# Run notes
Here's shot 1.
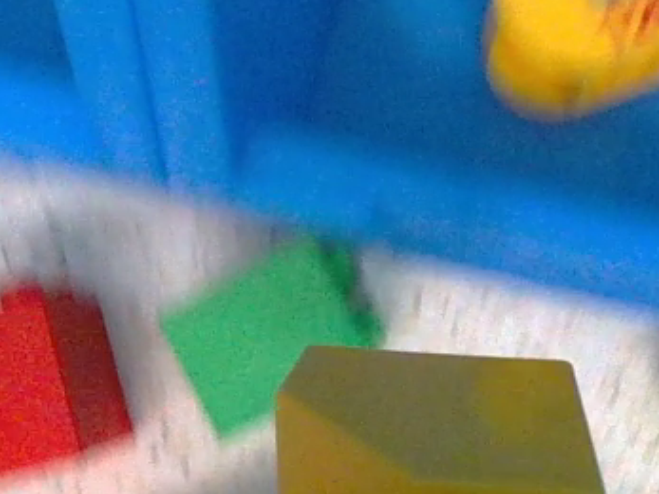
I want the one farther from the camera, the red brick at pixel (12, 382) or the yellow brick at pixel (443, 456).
The red brick

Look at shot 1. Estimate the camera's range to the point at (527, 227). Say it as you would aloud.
Fourteen centimetres

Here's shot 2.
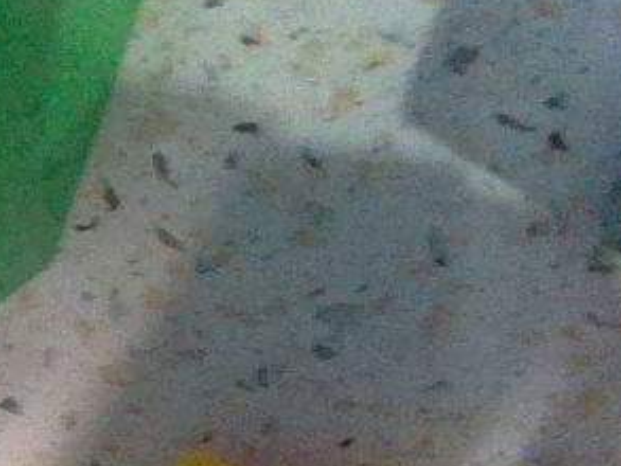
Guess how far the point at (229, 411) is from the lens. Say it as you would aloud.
Nine centimetres

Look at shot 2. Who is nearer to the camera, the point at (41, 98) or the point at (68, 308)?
The point at (41, 98)

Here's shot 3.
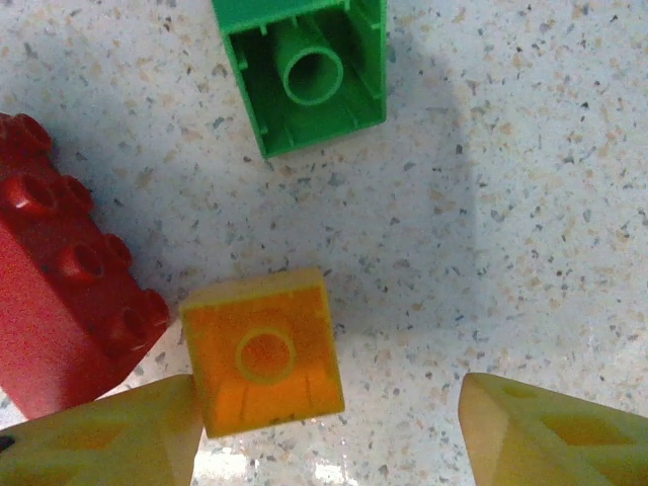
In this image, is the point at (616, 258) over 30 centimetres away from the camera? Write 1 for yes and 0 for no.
0

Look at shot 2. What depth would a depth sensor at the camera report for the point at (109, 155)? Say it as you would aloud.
Eight centimetres

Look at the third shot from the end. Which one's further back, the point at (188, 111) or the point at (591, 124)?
The point at (591, 124)

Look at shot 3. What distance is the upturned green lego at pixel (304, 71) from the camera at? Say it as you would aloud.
Nine centimetres

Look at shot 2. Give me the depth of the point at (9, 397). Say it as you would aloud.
Nine centimetres

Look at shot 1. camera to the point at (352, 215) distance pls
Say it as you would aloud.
Fourteen centimetres

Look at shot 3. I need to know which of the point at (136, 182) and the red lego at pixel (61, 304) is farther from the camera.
The point at (136, 182)

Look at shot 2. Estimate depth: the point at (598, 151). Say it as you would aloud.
Eight centimetres

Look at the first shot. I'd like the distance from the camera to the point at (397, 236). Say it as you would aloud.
Fourteen centimetres

